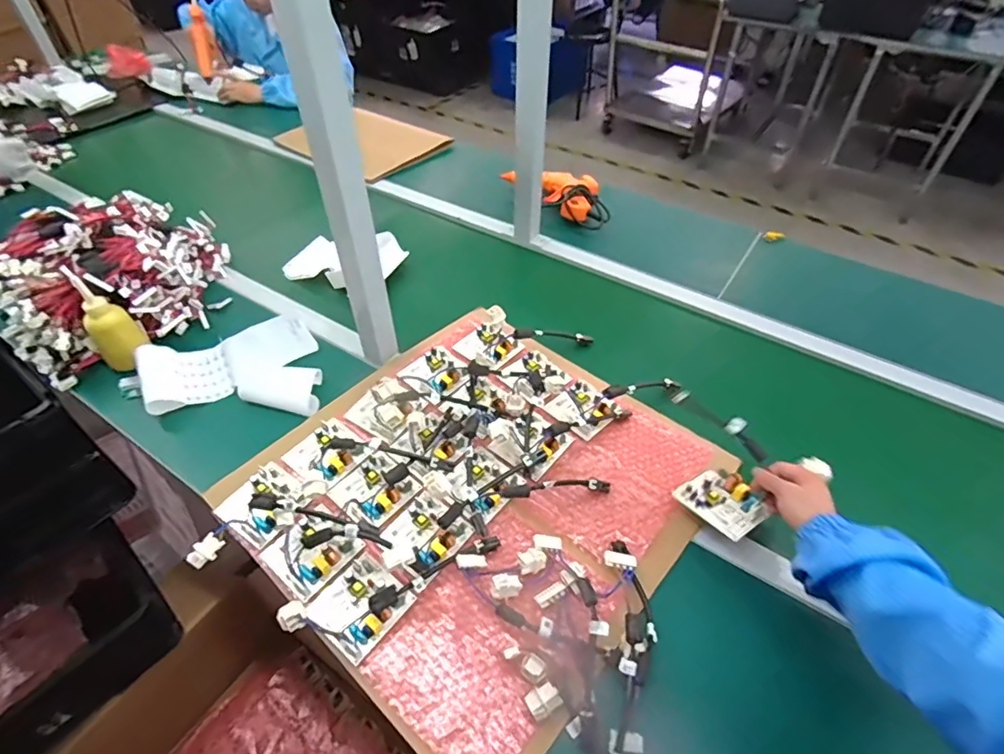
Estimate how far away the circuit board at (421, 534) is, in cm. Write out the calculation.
Edges: (403, 567), (468, 505)
Real span ≈ 10.6 cm
Span in the image = sqrt((468 - 403)^2 + (567 - 505)^2) = 90 px
Focal length ≈ 530 px
Distance = focal length * real span / span in the image = 530 * 10.6 / 90 = 62.4 cm
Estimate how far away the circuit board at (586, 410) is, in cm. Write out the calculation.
Edges: (543, 406), (629, 413)
Real span ≈ 12.4 cm
Span in the image = sqrt((629 - 543)^2 + (413 - 406)^2) = 86 px
Distance = focal length * real span / span in the image = 530 * 12.4 / 86 = 76.4 cm
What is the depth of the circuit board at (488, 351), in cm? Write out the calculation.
Edges: (452, 349), (524, 345)
Real span ≈ 11.6 cm
Span in the image = sqrt((524 - 452)^2 + (349 - 345)^2) = 72 px
Distance = focal length * real span / span in the image = 530 * 11.6 / 72 = 85.4 cm
